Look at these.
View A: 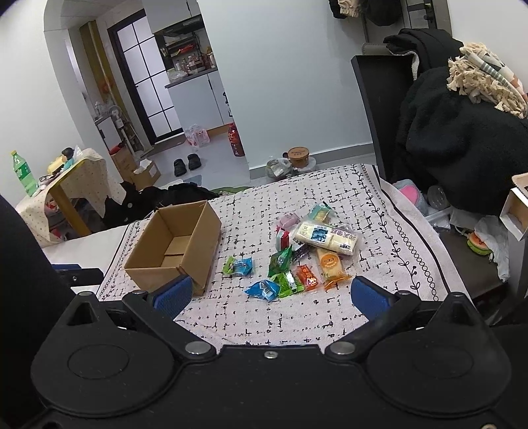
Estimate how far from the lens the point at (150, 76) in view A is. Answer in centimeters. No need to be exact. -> 258
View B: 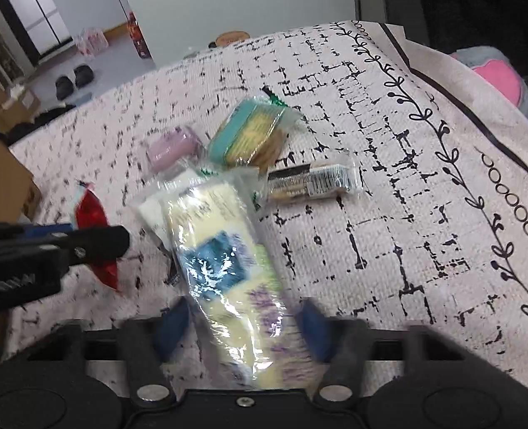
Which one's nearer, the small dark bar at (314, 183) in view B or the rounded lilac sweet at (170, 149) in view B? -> small dark bar
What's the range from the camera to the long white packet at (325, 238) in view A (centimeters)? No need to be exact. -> 44
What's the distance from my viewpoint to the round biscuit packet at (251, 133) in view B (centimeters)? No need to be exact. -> 21
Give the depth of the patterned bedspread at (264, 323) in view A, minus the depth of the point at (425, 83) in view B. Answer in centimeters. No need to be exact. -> 14
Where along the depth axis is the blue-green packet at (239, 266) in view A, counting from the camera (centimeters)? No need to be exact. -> 48
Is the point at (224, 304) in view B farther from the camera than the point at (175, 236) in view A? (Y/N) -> N
